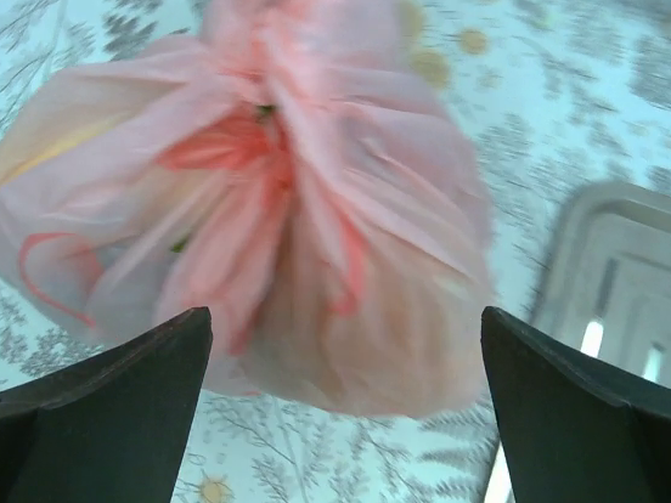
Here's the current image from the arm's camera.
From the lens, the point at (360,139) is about 19.6 centimeters away.
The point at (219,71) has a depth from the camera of 18.0 centimeters.
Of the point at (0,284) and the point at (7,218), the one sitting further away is the point at (0,284).
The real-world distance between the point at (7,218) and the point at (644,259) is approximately 36.2 centimeters.
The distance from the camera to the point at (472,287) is 19.4 centimeters.
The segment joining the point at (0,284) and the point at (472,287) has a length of 27.9 centimeters.
